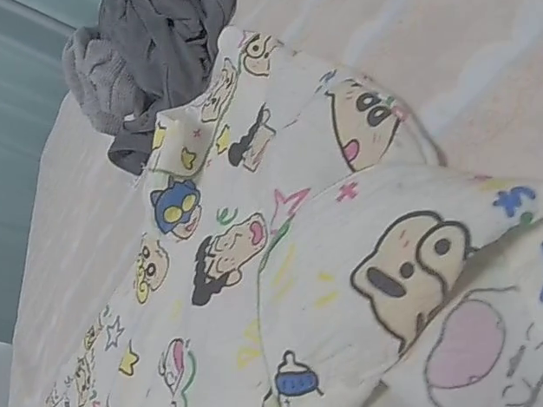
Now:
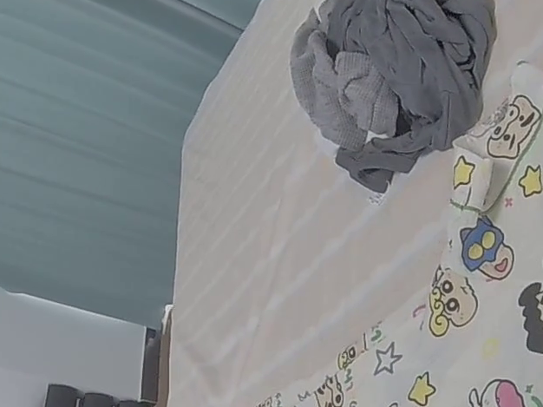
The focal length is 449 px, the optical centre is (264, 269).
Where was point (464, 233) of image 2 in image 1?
[155, 195]
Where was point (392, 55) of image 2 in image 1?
[125, 37]
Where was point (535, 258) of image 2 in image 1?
[212, 211]
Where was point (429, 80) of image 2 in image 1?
[155, 56]
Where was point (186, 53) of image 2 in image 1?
[43, 63]
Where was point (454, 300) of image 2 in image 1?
[151, 265]
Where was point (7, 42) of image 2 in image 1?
out of view
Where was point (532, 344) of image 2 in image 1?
[195, 298]
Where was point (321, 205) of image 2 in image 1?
[104, 196]
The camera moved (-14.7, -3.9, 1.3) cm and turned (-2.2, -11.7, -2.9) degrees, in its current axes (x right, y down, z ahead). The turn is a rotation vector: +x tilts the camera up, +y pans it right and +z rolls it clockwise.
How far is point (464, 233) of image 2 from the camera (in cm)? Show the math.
In image 1: (155, 195)
Lens distortion: too large to triangulate
Depth by eye ≈ 29.3 cm
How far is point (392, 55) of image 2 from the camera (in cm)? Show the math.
In image 1: (125, 37)
Lens distortion: too large to triangulate
Depth by eye ≈ 35.7 cm
